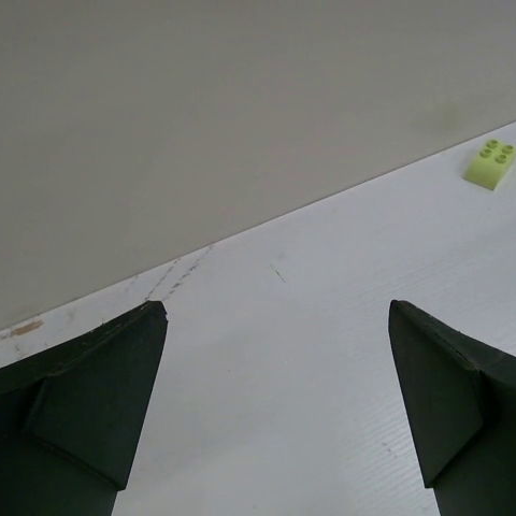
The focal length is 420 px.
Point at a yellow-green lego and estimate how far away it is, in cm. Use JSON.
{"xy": [491, 163], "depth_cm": 41.7}
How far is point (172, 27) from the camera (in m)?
0.26
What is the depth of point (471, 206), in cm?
41.3
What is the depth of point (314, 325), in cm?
35.9
